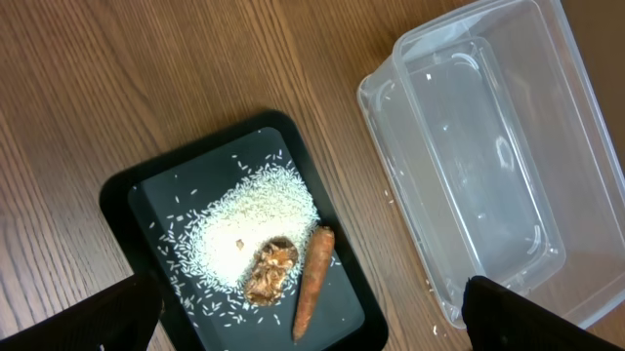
**Question:** Okay, pixel 159,41 versus pixel 565,331: which one's closer to the camera?
**Answer:** pixel 565,331

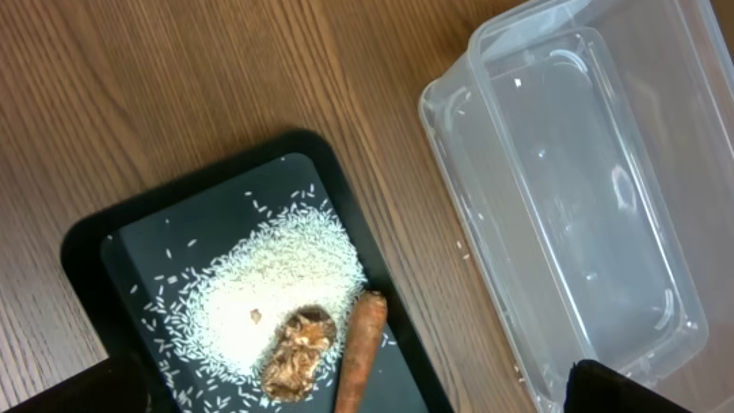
**Question:** Okay, pixel 581,190 versus pixel 29,321: which one's closer to the camera?
**Answer:** pixel 29,321

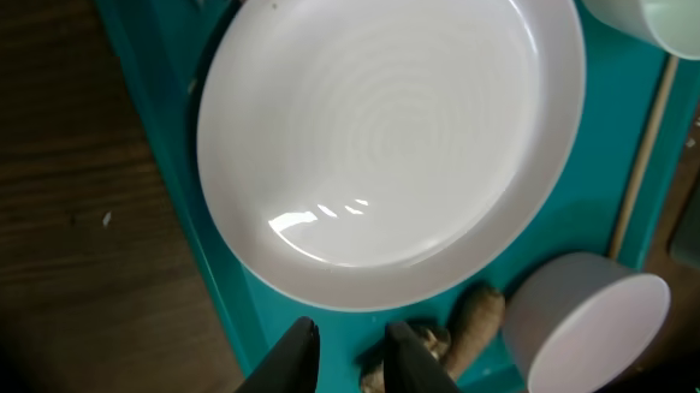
**Question:** Okay, pixel 318,227 versus pixel 243,60: which one's closer to the camera?
**Answer:** pixel 243,60

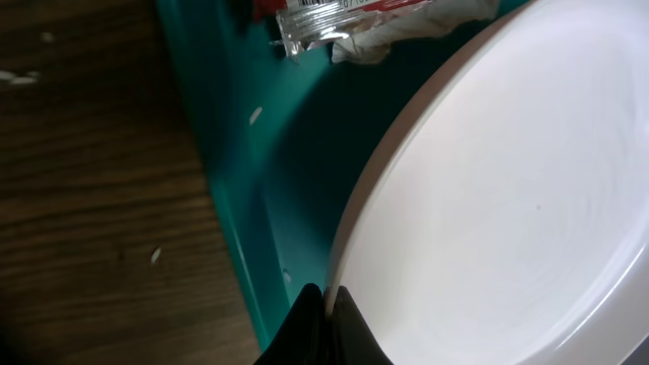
**Question:** Okay, pixel 135,306 versus pixel 93,179: which one's closer to the camera?
**Answer:** pixel 93,179

